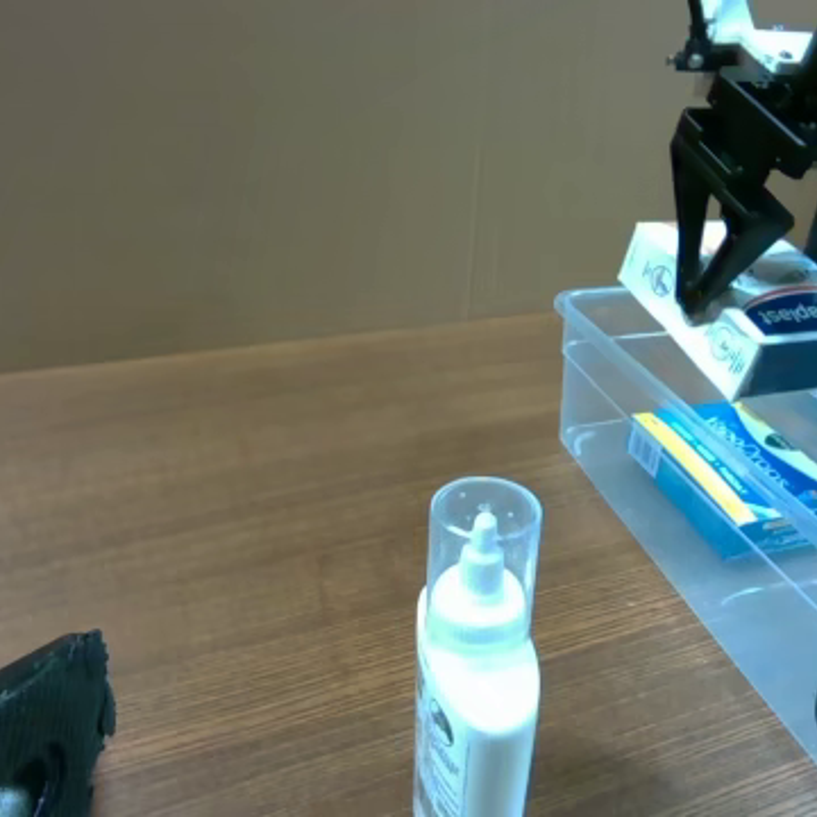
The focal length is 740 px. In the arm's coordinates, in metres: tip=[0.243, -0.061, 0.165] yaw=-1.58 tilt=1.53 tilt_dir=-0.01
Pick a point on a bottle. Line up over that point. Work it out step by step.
Bottle: pixel (470, 716)
Going straight down, the gripper lands: below the image
Error right in the image ≈ 0.003 m
Error up in the image ≈ 0.057 m
Image right, in the arm's axes = (cos(yaw), sin(yaw)) = (cos(-1.58), sin(-1.58)) = (-0.009, -1.000)
Image up, in the arm's axes = (-sin(yaw), cos(yaw)) = (1.000, -0.009)
Move = error right * image right + error up * image up = 0.003 * (-0.009, -1.000) + 0.057 * (1.000, -0.009) = (0.057, -0.004) m
Goal = tip + move = (0.243, -0.061) + (0.057, -0.004) = (0.300, -0.065) m
Length of the move = sqrt(0.057^2 + (-0.004)^2) = 0.057 m
Lined up before moving (within 0.02 m)? 0.057 >= 0.02, so no
